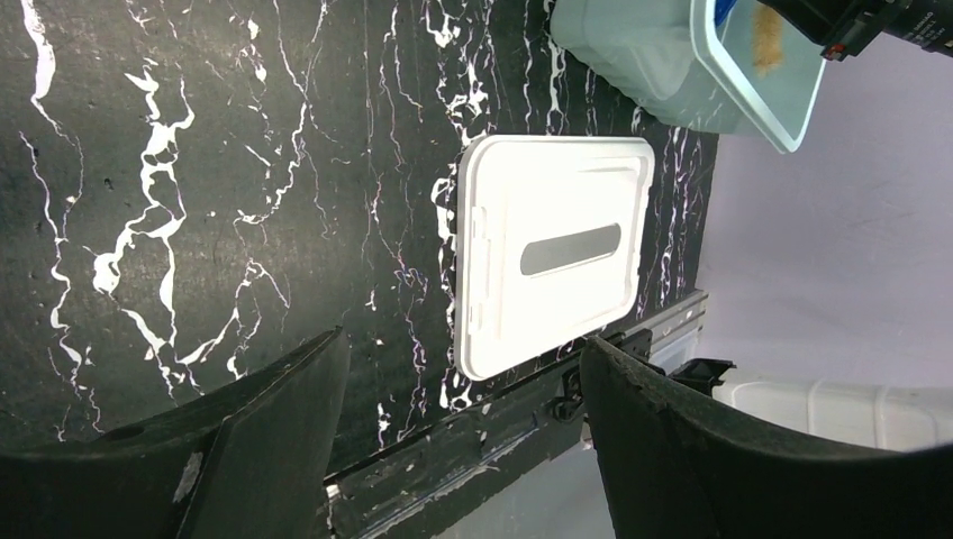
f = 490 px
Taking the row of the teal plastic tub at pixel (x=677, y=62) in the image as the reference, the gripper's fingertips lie below it.
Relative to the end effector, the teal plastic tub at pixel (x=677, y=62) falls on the right.
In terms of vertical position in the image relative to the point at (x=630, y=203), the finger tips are further down.
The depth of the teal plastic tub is 356mm.
